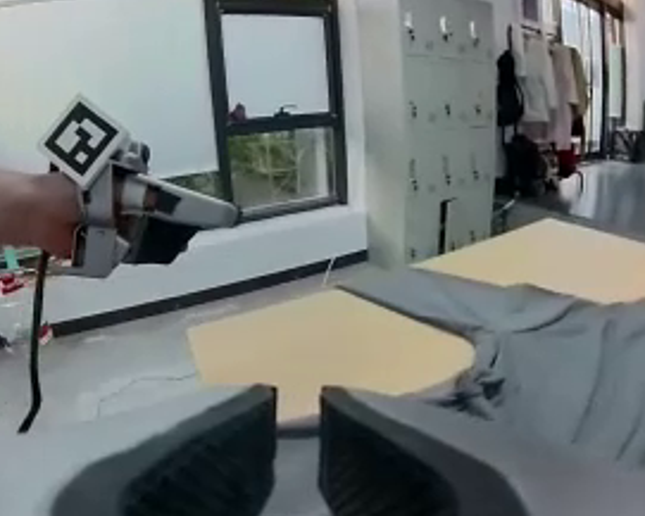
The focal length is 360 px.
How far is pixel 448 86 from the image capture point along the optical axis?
2.057 metres

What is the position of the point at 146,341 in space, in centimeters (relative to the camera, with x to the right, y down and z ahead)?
(-95.3, 47.6, 182.9)

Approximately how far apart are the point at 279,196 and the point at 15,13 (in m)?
2.154

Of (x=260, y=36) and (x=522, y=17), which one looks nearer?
(x=260, y=36)

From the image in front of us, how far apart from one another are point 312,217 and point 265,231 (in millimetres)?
404

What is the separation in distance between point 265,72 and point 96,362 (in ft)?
6.764

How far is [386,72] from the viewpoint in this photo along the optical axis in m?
1.985

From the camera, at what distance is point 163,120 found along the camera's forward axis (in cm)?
200.1

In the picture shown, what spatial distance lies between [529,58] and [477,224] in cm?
157.1

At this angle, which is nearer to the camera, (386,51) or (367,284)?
(367,284)

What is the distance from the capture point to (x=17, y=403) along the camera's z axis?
1.323 meters

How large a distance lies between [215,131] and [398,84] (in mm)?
1192

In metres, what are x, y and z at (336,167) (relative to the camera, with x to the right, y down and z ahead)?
(0.115, -0.692, 2.687)

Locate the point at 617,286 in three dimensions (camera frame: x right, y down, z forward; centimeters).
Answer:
(55.5, 6.8, 58.3)

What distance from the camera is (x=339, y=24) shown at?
2.256 meters

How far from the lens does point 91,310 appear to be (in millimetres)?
1882

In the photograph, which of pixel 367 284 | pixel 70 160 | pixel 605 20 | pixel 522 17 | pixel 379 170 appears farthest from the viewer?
pixel 605 20

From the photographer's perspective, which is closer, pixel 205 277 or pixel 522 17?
pixel 205 277

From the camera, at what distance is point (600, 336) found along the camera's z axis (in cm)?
42.8

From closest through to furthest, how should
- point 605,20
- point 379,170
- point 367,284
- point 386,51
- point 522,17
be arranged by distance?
point 367,284
point 386,51
point 379,170
point 522,17
point 605,20

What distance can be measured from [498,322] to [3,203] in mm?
611

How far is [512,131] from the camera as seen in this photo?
292.5cm

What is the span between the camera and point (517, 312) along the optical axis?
0.530 m
